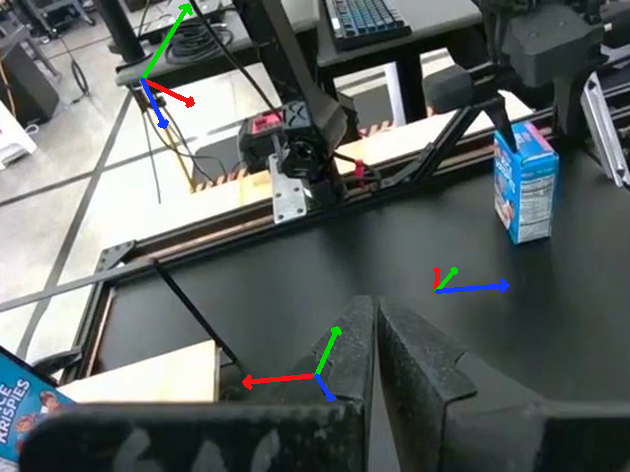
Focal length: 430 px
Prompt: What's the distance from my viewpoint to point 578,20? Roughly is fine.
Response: 31 cm

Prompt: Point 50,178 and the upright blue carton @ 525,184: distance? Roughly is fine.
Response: 320 cm

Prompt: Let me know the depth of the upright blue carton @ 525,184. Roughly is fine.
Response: 43 cm

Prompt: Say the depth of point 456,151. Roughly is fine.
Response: 63 cm

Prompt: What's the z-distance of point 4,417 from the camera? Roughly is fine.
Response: 37 cm

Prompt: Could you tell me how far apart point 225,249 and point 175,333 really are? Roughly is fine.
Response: 14 cm

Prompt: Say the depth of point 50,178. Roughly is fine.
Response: 291 cm

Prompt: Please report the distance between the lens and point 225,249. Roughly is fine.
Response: 64 cm

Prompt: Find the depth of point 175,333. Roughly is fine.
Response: 56 cm

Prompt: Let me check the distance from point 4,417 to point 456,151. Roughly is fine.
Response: 61 cm

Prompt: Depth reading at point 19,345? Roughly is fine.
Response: 182 cm

